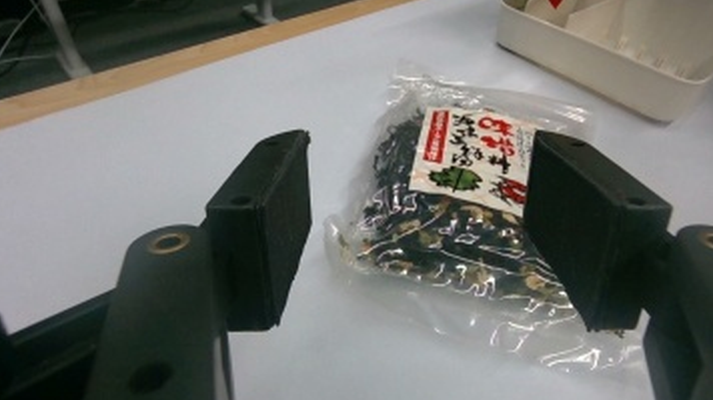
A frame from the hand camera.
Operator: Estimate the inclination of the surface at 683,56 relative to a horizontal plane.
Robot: ~81 degrees.
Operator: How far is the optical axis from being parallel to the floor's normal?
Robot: ~44 degrees.
